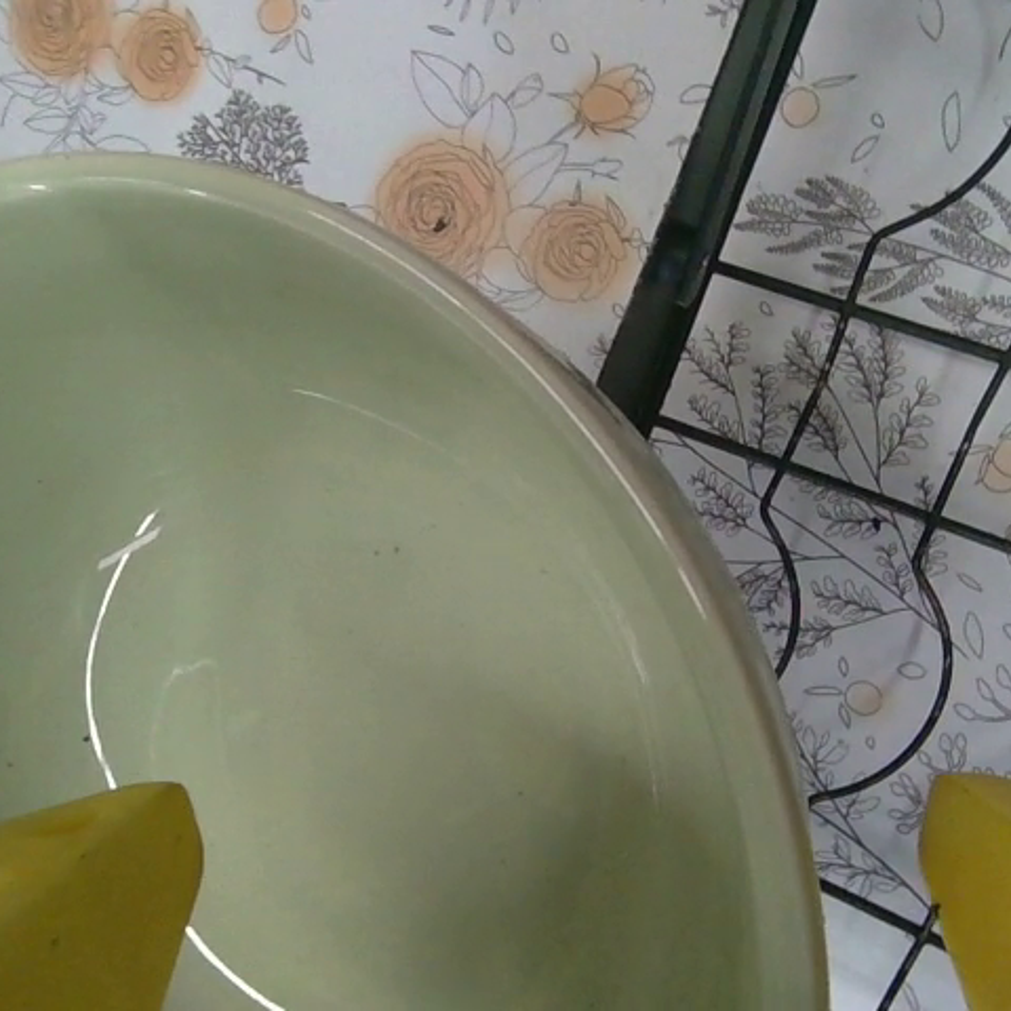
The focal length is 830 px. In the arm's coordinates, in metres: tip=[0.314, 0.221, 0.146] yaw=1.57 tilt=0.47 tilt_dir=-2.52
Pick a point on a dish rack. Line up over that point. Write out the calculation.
Dish rack: pixel (746, 93)
Spot straight below the gripper: (694, 605)
Offset right in the picture: about 0.018 m
Offset up in the picture: about 0.102 m
Picture right, in the arm's axes = (cos(yaw), sin(yaw)) = (cos(1.57), sin(1.57)) = (0.001, 1.000)
Picture up, in the arm's axes = (-sin(yaw), cos(yaw)) = (-1.000, 0.001)
Move = offset right * picture right + offset up * picture up = 0.018 * (0.001, 1.000) + 0.102 * (-1.000, 0.001) = (-0.102, 0.018) m
Target = tip + move = (0.314, 0.221) + (-0.102, 0.018) = (0.212, 0.239) m
Length of the move = sqrt((-0.102)^2 + 0.018^2) = 0.104 m
Lined up before moving (within 0.02 m)? 0.104 >= 0.02, so no
